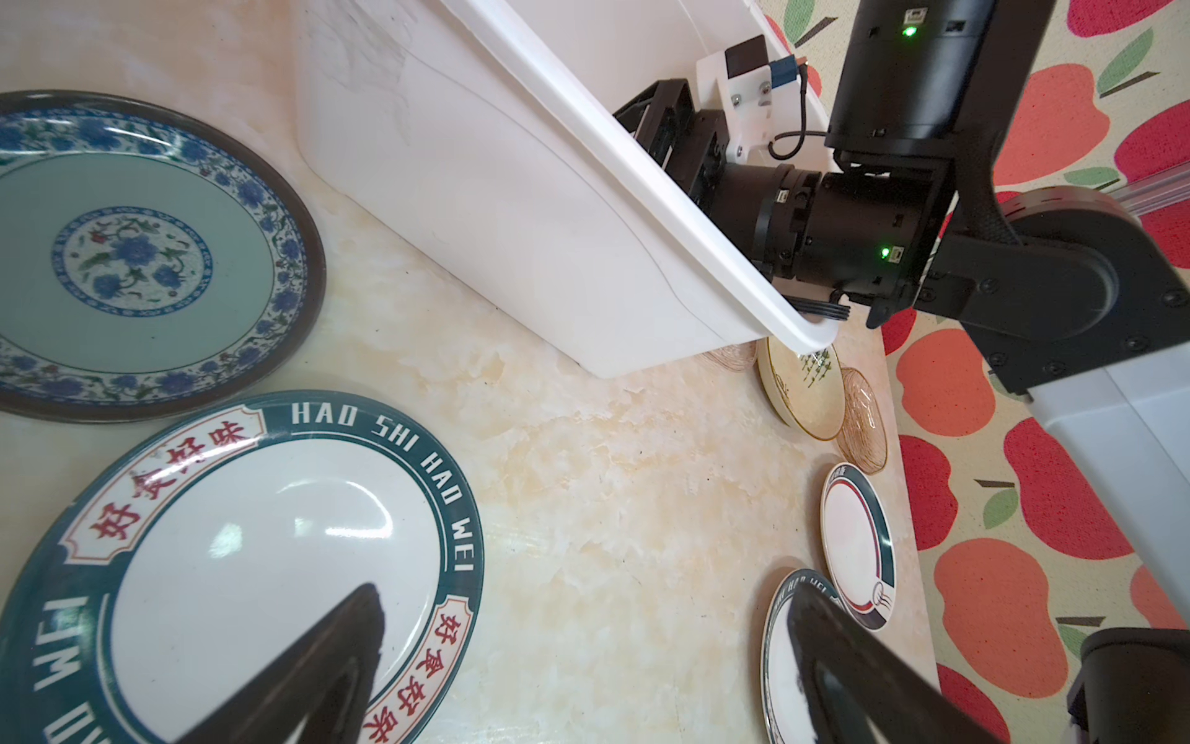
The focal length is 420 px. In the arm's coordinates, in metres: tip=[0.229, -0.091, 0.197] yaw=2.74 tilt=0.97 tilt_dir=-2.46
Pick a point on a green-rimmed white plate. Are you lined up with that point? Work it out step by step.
Green-rimmed white plate: pixel (295, 497)
Spot straight below the gripper: (396, 559)
Gap right in the image ~ -0.054 m
Gap up in the image ~ 0.030 m
Image right, in the arm's axes = (cos(yaw), sin(yaw)) = (cos(2.74), sin(2.74)) = (-0.920, 0.391)
Image up, in the arm's axes = (-sin(yaw), cos(yaw)) = (-0.391, -0.920)
Move = gap right * image right + gap up * image up = -0.054 * (-0.920, 0.391) + 0.030 * (-0.391, -0.920) = (0.038, -0.049) m
Goal = tip + move = (0.229, -0.091) + (0.038, -0.049) = (0.267, -0.140) m
Length of the move = sqrt(0.038**2 + (-0.049)**2) = 0.062 m
Lined up (within 0.02 m)? 0.062 >= 0.02, so no
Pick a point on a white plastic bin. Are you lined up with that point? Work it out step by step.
White plastic bin: pixel (456, 99)
Spot straight below the gripper: (396, 559)
Gap right in the image ~ -0.029 m (measured parallel to the ground, though from here the point appears right of the landing spot)
Gap up in the image ~ 0.177 m
Image right, in the arm's axes = (cos(yaw), sin(yaw)) = (cos(2.74), sin(2.74)) = (-0.920, 0.391)
Image up, in the arm's axes = (-sin(yaw), cos(yaw)) = (-0.391, -0.920)
Move = gap right * image right + gap up * image up = -0.029 * (-0.920, 0.391) + 0.177 * (-0.391, -0.920) = (-0.043, -0.174) m
Goal = tip + move = (0.229, -0.091) + (-0.043, -0.174) = (0.186, -0.265) m
Length of the move = sqrt((-0.043)**2 + (-0.174)**2) = 0.179 m
Lined up (within 0.02 m)? 0.179 >= 0.02, so no
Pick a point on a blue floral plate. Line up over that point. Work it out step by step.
Blue floral plate: pixel (163, 277)
Spot straight below the gripper: (396, 559)
Gap right in the image ~ -0.129 m
Gap up in the image ~ 0.127 m
Image right, in the arm's axes = (cos(yaw), sin(yaw)) = (cos(2.74), sin(2.74)) = (-0.920, 0.391)
Image up, in the arm's axes = (-sin(yaw), cos(yaw)) = (-0.391, -0.920)
Move = gap right * image right + gap up * image up = -0.129 * (-0.920, 0.391) + 0.127 * (-0.391, -0.920) = (0.069, -0.167) m
Goal = tip + move = (0.229, -0.091) + (0.069, -0.167) = (0.298, -0.258) m
Length of the move = sqrt(0.069**2 + (-0.167)**2) = 0.181 m
Lined up before the move (within 0.02 m)? 0.181 >= 0.02, so no
